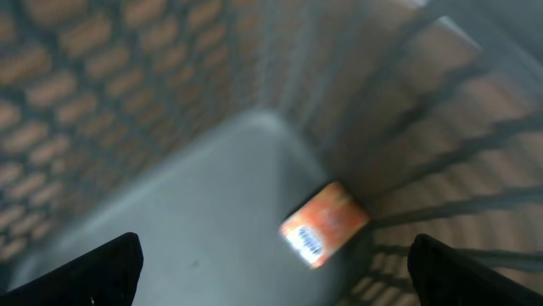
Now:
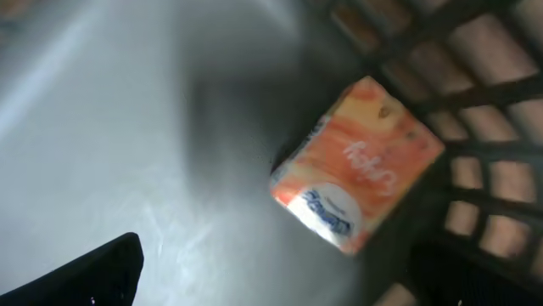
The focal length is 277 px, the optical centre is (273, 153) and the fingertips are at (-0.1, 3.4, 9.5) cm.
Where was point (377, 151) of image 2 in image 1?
[335, 215]
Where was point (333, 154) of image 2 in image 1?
[313, 214]
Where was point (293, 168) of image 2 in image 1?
[292, 218]
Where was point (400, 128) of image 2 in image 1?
[347, 206]
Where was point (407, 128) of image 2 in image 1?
[351, 207]
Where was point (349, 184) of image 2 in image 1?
[320, 229]
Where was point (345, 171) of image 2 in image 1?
[318, 222]
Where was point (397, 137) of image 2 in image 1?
[346, 210]
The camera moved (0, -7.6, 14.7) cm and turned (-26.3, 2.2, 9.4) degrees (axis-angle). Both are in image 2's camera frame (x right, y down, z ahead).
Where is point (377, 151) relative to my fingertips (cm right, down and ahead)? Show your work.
Match in image 1: (335, 215)
Lens distortion: small
Without the rotation = (335, 215) rotated by (26.3, -2.2, -9.4) degrees = (323, 76)
Disparity in y = 76 − 151 = -75 px
Pixels from centre = 76 − 153 = -77 px
Depth = (focal length × move down − pixels from centre × move ahead) ÷ disparity = (277 × (-7.6) − (-77) × 14.7) ÷ (-75) = (-2105.2 − (-1131.9)) ÷ (-75) = -973.3 ÷ (-75) = 13.0 cm
Right of the camera = (x − centre x) × depth ÷ focal length = (377 − 273) × 13.0 ÷ 277 = 4.9 cm
Down from the camera = (y − centre y) × depth ÷ focal length = (151 − 153) × 13.0 ÷ 277 = -0.1 cm
Offset = (right, down, depth) − fingertips = (4.9, -0.1, 13.0) − (-0.1, 3.4, 9.5) = (5.0, -3.5, 3.5) cm
Is that point where the fingertips would close? no
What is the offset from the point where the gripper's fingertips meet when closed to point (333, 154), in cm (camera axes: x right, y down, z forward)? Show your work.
Match in image 1: (313, 214)
Lens distortion: small
Without the rotation = (313, 214) rotated by (26.3, -2.2, -9.4) degrees = (301, 78)
Disparity in y = 78 − 154 = -76 px
Pixels from centre = 78 − 153 = -75 px
Depth = (focal length × move down − pixels from centre × move ahead) ÷ disparity = (277 × (-7.6) − (-75) × 14.7) ÷ (-76) = (-2105.2 − (-1102.5)) ÷ (-76) = -1002.7 ÷ (-76) = 13.2 cm
Right of the camera = (x − centre x) × depth ÷ focal length = (333 − 273) × 13.2 ÷ 277 = 2.9 cm
Down from the camera = (y − centre y) × depth ÷ focal length = (154 − 153) × 13.2 ÷ 277 = 0.0 cm
Offset = (right, down, depth) − fingertips = (2.9, 0.0, 13.2) − (-0.1, 3.4, 9.5) = (3.0, -3.4, 3.7) cm
Is that point where the fingertips would close? no
